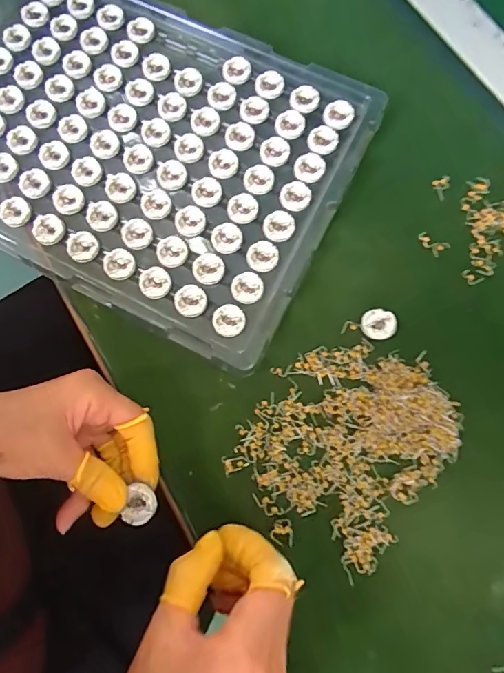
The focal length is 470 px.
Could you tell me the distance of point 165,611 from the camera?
0.256 meters

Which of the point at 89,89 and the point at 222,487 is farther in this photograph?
the point at 89,89

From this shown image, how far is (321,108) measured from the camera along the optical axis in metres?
0.375

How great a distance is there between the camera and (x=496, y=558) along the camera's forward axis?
13.04 inches

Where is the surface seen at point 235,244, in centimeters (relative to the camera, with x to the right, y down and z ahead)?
(-1.5, -7.3, 35.0)

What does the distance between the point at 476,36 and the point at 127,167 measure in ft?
1.086

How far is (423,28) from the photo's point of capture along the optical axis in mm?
408

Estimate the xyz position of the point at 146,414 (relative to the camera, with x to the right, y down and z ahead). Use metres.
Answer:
(-0.069, 0.047, 0.297)

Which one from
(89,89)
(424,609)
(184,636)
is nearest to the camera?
(184,636)

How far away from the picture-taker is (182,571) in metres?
0.266

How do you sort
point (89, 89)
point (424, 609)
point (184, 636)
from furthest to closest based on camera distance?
point (89, 89), point (424, 609), point (184, 636)

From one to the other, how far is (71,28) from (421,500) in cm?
47.1

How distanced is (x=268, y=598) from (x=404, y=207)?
290mm

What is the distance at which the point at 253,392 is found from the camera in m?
0.340

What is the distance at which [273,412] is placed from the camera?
0.339 meters

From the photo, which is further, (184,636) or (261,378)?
(261,378)

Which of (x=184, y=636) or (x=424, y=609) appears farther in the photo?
(x=424, y=609)

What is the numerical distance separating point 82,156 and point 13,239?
0.287ft

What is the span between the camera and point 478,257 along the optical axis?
0.367 metres

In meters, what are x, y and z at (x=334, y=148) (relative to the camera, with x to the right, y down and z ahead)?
(0.065, -0.155, 0.370)

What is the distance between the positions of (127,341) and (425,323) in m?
0.224

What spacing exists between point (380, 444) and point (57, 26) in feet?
1.430

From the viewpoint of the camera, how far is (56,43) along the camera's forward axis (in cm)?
37.4
